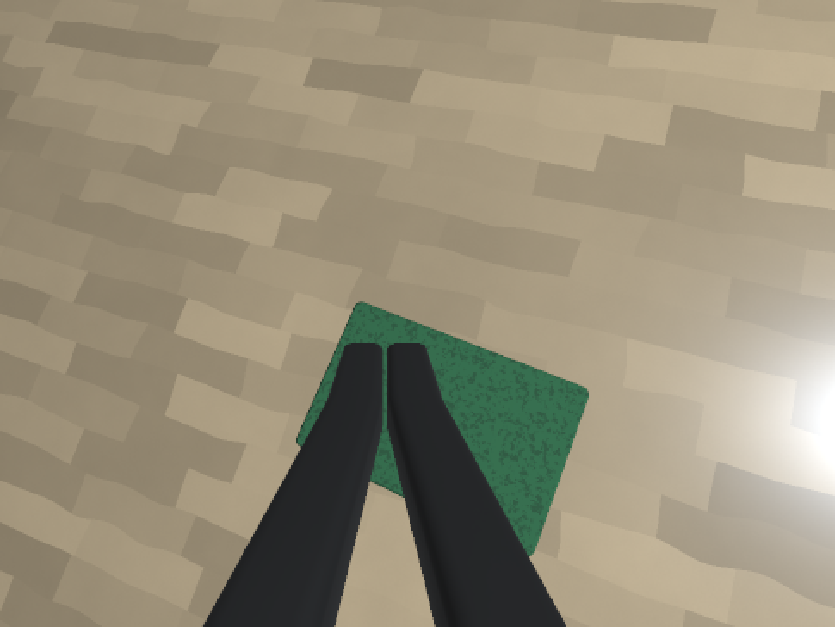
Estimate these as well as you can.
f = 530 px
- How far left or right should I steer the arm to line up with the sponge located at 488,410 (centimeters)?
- Right: 4.5 cm
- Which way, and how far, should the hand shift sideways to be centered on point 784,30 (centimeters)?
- Right: 21.3 cm
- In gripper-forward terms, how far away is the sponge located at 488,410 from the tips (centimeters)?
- Approx. 8.1 cm
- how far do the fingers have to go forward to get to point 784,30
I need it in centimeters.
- Approx. 20.4 cm
